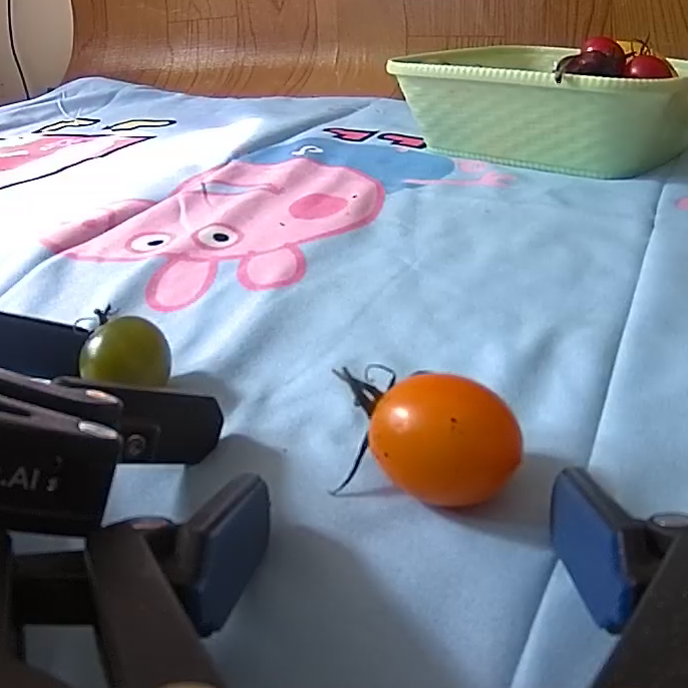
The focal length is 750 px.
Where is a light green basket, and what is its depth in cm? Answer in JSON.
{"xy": [493, 105], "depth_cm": 38.3}
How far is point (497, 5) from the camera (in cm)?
57.8
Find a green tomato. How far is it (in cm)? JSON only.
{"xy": [125, 350], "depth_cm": 20.0}
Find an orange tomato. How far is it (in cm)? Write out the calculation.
Position in the image: (443, 436)
Endpoints: (384, 393), (505, 484)
Size in the image = sqrt((505 - 384)^2 + (484 - 393)^2) = 151 px
Physical size ≈ 3.4 cm
Depth = focal length * physical size / size in the image = 750 * 3.4 / 151 = 16.9 cm
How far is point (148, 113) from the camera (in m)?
0.601
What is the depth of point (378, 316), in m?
0.246
